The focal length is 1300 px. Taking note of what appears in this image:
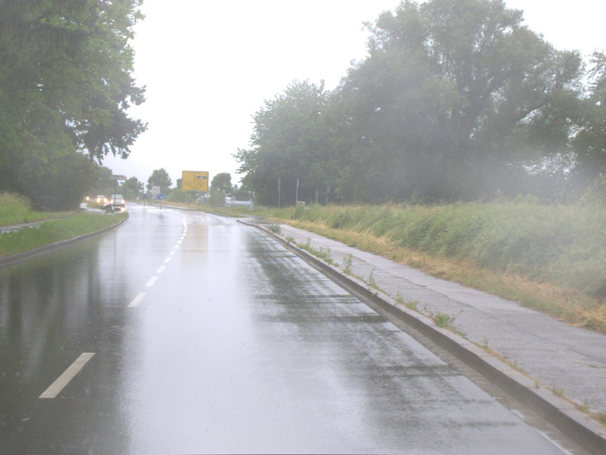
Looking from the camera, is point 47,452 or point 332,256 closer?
point 47,452

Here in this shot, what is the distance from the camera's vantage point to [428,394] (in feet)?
34.4

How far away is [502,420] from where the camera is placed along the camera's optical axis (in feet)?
30.6

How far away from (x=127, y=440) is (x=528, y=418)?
3130 mm

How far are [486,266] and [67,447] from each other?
18636 mm

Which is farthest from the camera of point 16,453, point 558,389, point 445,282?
point 445,282

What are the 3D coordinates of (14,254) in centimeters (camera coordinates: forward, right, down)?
(3139, -700, 66)

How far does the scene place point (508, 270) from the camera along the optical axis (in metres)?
24.7

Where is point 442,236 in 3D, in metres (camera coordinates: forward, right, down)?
(33.32, 3.58, 0.23)

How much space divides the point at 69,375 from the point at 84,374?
24 cm

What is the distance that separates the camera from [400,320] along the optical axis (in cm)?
1772

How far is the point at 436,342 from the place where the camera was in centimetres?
1477

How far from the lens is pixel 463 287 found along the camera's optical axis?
2276 cm

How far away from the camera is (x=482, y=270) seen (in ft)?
86.4

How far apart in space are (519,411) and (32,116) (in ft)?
122

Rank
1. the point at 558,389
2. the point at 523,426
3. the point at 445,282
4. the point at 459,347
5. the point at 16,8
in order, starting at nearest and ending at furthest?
the point at 523,426 → the point at 558,389 → the point at 459,347 → the point at 445,282 → the point at 16,8

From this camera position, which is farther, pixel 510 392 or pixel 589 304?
pixel 589 304

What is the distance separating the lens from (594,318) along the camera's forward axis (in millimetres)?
15622

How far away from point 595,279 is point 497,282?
3.35 m

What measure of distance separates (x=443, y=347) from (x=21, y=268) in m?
19.7

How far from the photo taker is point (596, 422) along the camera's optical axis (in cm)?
846

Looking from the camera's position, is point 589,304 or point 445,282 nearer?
point 589,304

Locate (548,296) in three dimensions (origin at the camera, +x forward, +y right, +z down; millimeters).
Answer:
(18832, 3553, 994)
